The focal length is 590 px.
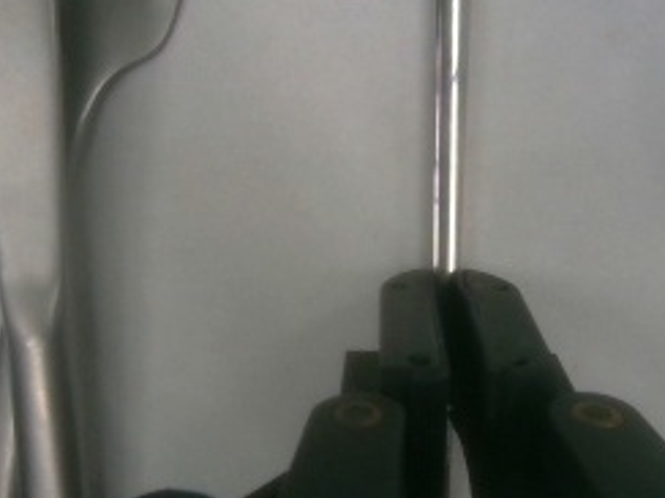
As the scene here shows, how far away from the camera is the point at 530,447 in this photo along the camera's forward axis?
0.07 meters

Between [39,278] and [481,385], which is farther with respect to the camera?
[39,278]

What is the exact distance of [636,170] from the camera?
0.337ft

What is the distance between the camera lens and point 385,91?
107mm

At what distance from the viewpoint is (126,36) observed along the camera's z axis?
4.31 inches

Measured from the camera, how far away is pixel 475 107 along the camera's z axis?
10.5 cm

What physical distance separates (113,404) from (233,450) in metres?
0.03

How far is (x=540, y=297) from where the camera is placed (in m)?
0.11

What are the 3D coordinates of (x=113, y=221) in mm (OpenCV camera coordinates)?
(-40, -5, 114)

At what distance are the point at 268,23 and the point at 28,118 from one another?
0.139 feet

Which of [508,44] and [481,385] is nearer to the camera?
[481,385]

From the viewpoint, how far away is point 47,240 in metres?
0.10

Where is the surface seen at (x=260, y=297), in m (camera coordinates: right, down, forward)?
(-0.013, 0.009, 0.112)

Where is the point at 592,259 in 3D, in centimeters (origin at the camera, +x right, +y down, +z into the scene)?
(4.8, 0.2, 10.5)

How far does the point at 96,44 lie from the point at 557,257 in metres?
0.09

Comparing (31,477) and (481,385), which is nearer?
(481,385)

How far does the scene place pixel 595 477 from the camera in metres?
0.05

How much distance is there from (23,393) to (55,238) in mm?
28

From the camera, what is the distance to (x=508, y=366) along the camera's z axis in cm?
6.8

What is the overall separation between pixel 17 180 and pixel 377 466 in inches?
3.02
